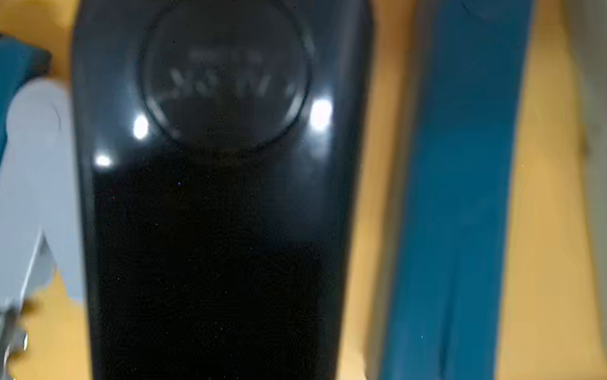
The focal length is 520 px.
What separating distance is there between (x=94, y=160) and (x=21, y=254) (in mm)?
161

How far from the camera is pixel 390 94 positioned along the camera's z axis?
19.9 centimetres

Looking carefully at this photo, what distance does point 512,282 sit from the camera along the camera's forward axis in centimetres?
20.7

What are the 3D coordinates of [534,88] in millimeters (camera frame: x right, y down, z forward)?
(79, -35, 200)

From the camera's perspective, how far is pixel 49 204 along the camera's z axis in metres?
0.178

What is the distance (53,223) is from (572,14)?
0.193 meters

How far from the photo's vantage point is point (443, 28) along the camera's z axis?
172mm

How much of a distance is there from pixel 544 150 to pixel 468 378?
77mm

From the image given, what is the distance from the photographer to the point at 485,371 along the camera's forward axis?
0.186m

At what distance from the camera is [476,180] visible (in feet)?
0.583

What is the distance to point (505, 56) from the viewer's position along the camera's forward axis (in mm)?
173

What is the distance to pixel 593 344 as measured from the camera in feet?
0.688

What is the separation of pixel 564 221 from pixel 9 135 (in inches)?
7.87

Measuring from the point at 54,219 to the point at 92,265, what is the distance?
5.53 inches

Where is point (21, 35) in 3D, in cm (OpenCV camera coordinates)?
(-12.0, -6.0, 19.7)

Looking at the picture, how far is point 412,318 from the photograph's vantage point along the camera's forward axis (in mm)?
181

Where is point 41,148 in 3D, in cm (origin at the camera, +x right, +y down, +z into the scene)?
(-9.6, -1.3, 17.6)
